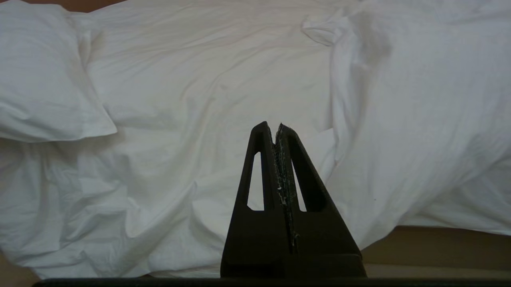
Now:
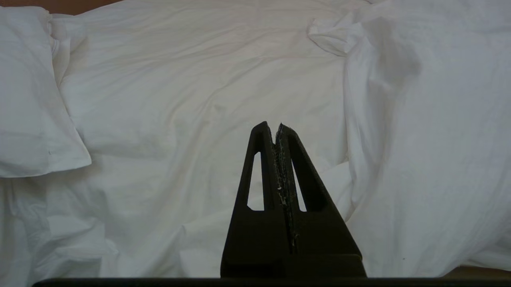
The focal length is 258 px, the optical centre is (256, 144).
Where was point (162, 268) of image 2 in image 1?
[176, 217]
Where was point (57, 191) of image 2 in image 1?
[86, 158]
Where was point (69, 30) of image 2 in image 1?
[84, 26]
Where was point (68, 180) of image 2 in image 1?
[95, 148]
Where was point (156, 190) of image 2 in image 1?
[171, 155]
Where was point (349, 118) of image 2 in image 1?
[334, 94]
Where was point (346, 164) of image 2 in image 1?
[331, 130]
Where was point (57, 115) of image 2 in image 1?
[86, 93]
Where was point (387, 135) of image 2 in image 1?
[364, 104]
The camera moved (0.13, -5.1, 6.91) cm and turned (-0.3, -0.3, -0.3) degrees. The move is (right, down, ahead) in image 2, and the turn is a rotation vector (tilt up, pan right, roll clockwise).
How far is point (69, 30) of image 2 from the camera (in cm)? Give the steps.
Same point in image 1: (84, 26)
Lens distortion: small
Without the rotation = (84, 26) rotated by (0.3, 0.3, 0.3) degrees = (86, 24)
Parallax in x = 86 - 69 = 17 px
Pixels from centre = 86 - 256 = -170 px
Depth = (focal length · move right - pixels from centre · move ahead) / parallax = (258 · 0.13 - (-170) · 6.91) / 17 = (33.54 - (-1174.7)) / 17 = 1208.24 / 17 = 71.1 cm
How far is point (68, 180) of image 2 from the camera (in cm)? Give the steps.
Same point in image 1: (95, 148)
Lens distortion: small
Without the rotation = (95, 148) rotated by (0.3, 0.3, 0.3) degrees = (97, 146)
Parallax in y = 146 - 180 = -34 px
Pixels from centre = 146 - 144 = 2 px
Depth = (focal length · move down - pixels from centre · move ahead) / parallax = (258 · (-5.1) - 2 · 6.91) / (-34) = (-1315.8 - 13.82) / (-34) = -1329.62 / (-34) = 39.1 cm
